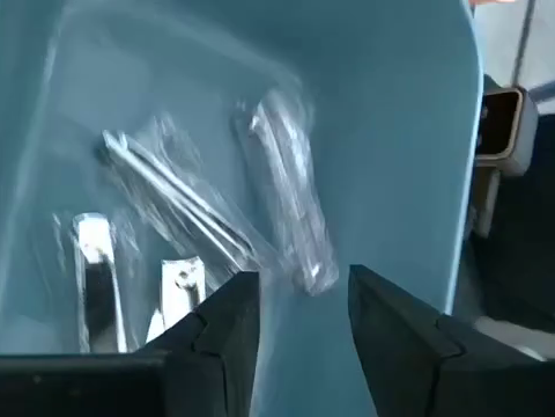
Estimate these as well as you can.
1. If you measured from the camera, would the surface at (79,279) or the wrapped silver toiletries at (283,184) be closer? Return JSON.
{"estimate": "surface at (79,279)"}
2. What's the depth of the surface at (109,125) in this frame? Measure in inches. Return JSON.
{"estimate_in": 5.3}
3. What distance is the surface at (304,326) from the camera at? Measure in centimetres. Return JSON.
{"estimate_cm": 16.7}
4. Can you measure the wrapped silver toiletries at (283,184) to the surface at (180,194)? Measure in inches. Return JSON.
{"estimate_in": 1.8}
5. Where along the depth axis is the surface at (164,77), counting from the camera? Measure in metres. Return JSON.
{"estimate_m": 0.145}
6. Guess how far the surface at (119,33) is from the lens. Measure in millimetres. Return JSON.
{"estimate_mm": 136}
